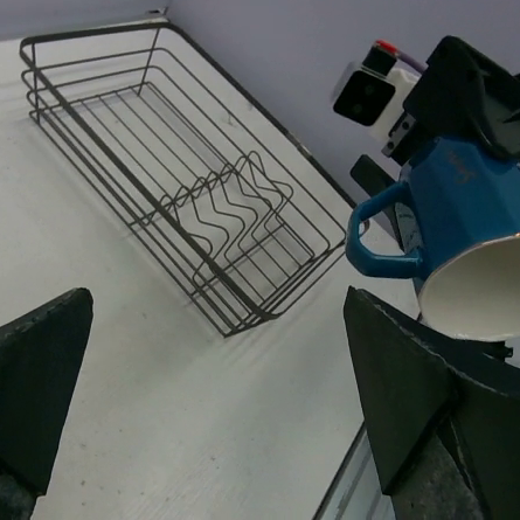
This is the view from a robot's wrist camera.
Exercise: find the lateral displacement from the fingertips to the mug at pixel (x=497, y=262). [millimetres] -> Centering the tool tip on the mug at pixel (x=497, y=262) calls for a sideways translation of 132 millimetres to the right.
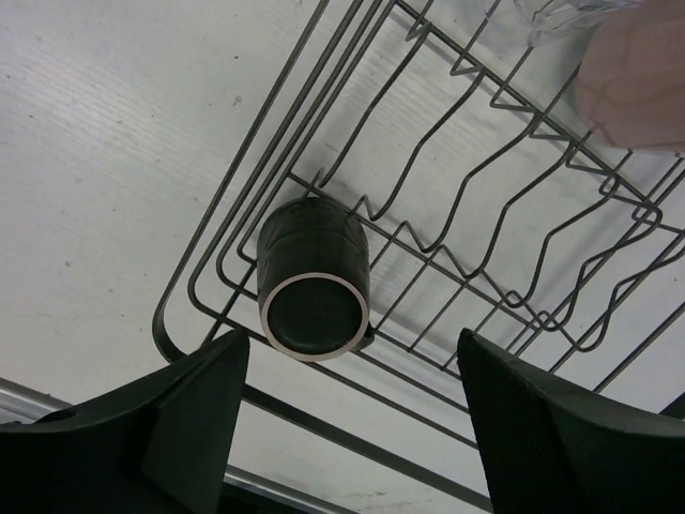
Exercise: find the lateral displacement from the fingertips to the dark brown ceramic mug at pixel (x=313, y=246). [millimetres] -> Centering the tool tip on the dark brown ceramic mug at pixel (x=313, y=246) calls for a sideways translation of 17 millimetres to the left.
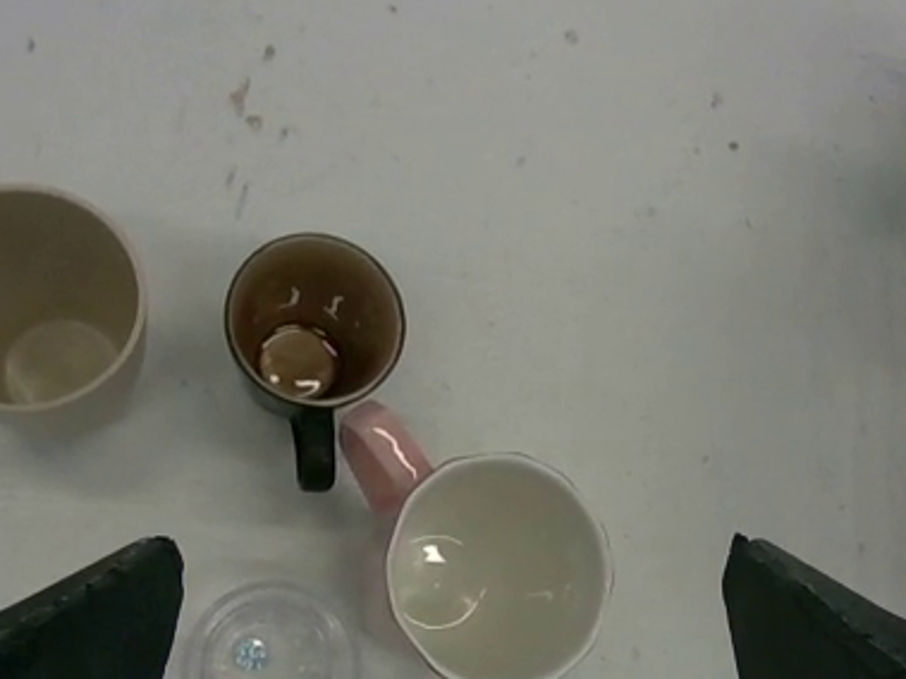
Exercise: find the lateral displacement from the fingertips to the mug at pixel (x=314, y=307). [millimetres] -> Centering the tool tip on the mug at pixel (x=314, y=307) calls for a sideways translation of 69 millimetres to the left.
